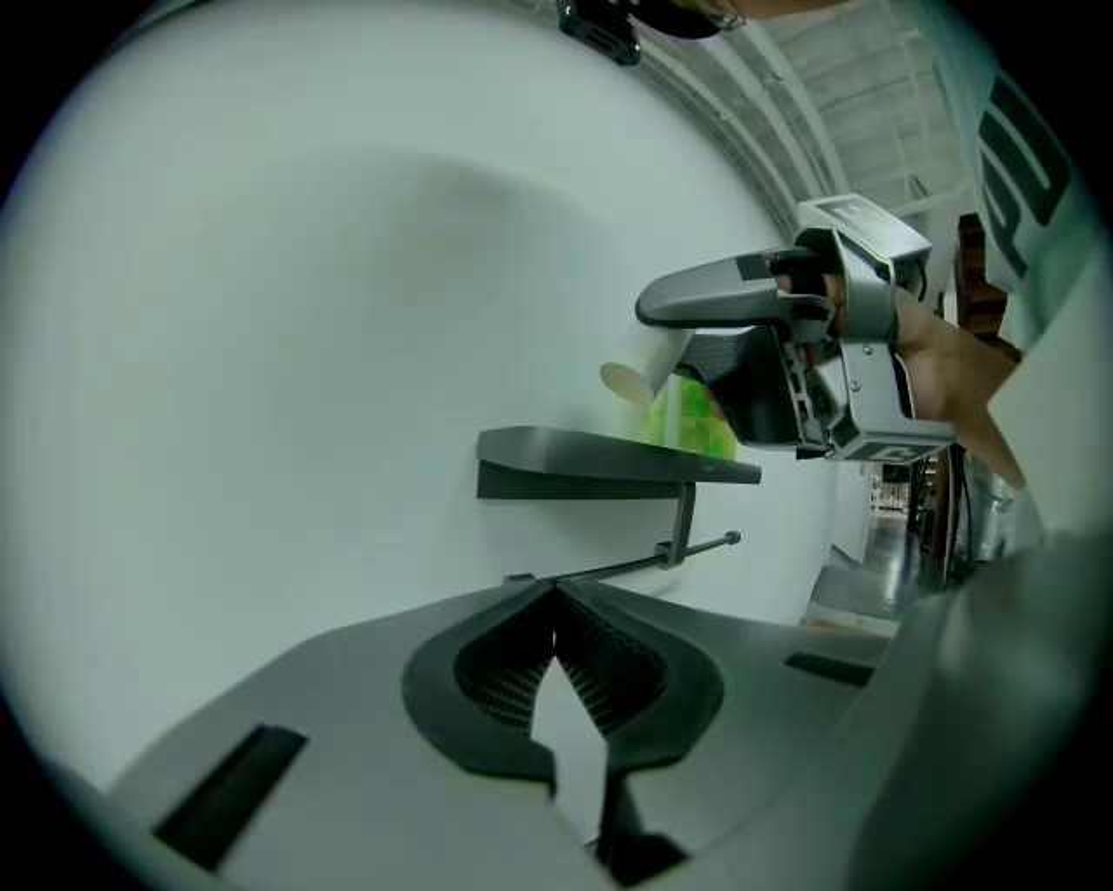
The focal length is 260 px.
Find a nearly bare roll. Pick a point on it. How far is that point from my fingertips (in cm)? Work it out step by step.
Where the fingertips would meet: at (574, 567), depth ≈ 11.0 cm
Nearly bare roll: at (651, 350), depth ≈ 14.6 cm
Forward = object depth - fingertip depth = 14.6 - 11.0 = 3.6 cm
Right of the fingertips ≈ 4.8 cm
Down from the fingertips ≈ -11.1 cm
Distance = √(forward² + right² + down²) = √(3.6² + 4.8² + (-11.1)²) = 12.6 cm
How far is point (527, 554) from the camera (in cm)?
20.9
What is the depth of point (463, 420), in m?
0.185
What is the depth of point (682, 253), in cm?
35.8
